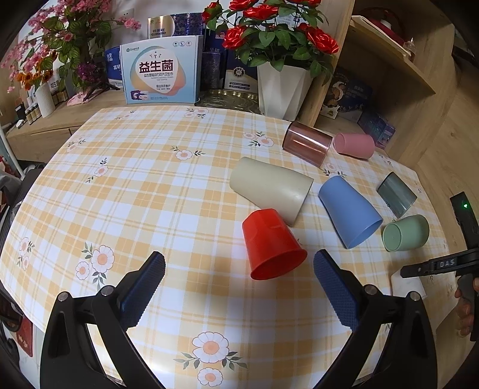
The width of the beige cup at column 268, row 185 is 6.0 cm.
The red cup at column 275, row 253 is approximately 5.3 cm in width.
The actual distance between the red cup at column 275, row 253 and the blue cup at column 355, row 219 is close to 13.5 cm.
